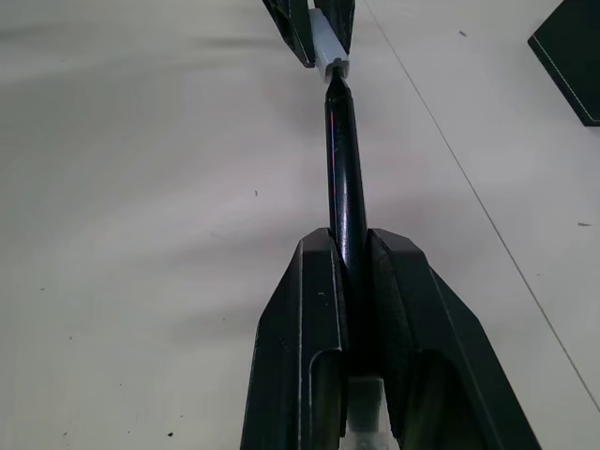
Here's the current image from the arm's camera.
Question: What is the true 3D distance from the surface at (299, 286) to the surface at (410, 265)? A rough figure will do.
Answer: 22 mm

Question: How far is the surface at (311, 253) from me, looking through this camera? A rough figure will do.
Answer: 75 mm

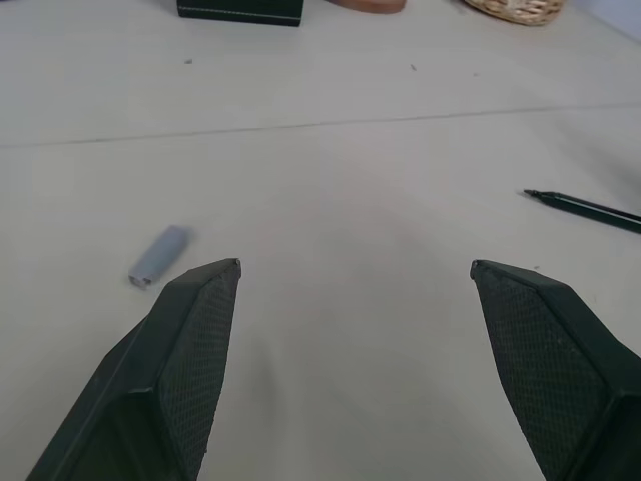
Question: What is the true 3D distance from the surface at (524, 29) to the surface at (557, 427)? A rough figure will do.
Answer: 608 mm

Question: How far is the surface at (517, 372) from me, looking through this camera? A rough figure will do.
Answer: 80 mm

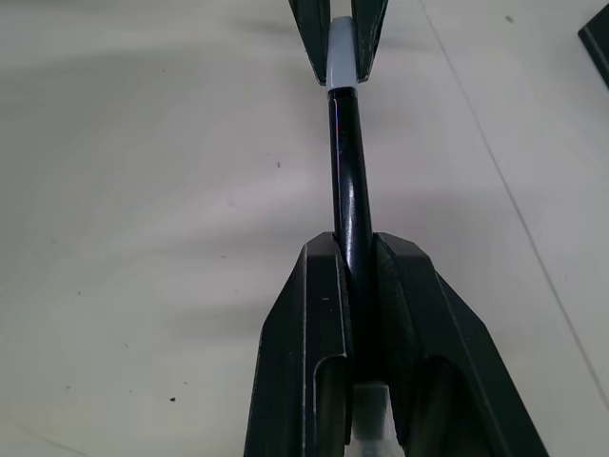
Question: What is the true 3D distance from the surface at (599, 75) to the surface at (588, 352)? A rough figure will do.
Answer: 208 mm

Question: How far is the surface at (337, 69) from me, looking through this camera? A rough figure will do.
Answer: 112 mm

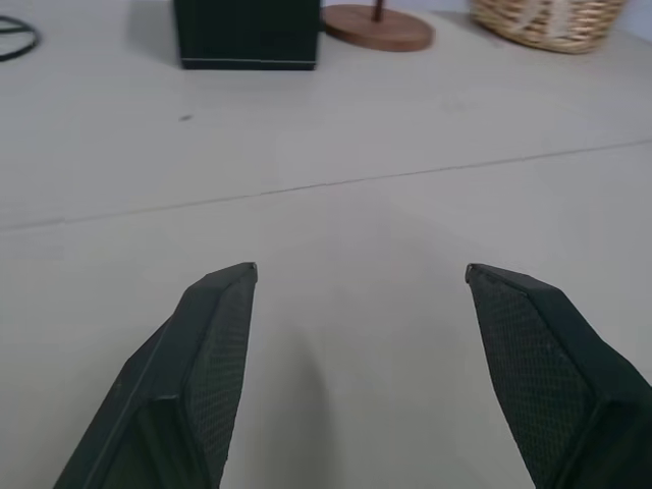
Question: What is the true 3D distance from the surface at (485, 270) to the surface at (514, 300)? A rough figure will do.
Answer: 16 mm

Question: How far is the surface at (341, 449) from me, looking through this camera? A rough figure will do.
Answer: 122 mm

